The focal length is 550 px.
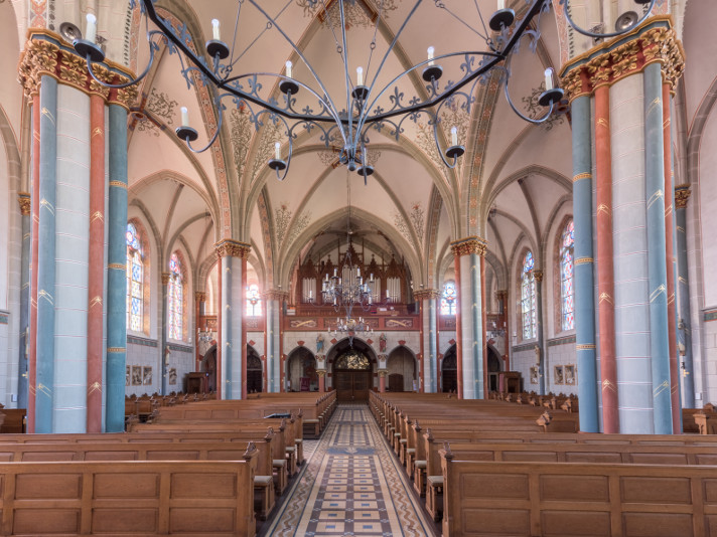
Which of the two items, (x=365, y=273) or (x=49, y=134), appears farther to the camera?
(x=365, y=273)

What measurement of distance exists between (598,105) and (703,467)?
5349 mm

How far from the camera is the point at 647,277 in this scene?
23.7 feet

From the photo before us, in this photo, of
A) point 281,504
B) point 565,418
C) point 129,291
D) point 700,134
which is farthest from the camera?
point 129,291

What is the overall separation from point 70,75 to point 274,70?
856 cm

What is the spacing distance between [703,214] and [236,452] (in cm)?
1289

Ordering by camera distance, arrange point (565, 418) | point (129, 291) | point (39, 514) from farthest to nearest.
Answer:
1. point (129, 291)
2. point (565, 418)
3. point (39, 514)

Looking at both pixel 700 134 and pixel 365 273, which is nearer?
pixel 700 134

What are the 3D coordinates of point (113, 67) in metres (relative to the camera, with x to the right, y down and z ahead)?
(-3.67, -3.01, 8.09)

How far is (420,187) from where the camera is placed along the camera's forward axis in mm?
23408

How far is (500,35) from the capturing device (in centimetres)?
599

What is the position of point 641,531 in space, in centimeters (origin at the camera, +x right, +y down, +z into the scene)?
(218, 203, 426)

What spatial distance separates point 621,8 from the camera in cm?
769

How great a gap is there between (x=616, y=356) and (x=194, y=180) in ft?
49.3

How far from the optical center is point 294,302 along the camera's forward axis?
3277 cm

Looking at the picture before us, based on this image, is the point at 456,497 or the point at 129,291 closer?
the point at 456,497

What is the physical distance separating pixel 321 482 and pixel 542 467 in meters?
4.76

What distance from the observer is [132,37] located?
8.55 meters

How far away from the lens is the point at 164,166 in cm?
1850

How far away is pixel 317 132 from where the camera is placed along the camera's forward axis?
63.8ft

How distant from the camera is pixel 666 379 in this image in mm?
7011

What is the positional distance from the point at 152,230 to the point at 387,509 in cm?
1986

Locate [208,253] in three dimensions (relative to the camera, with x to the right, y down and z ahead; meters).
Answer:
(-8.12, -0.79, 29.45)
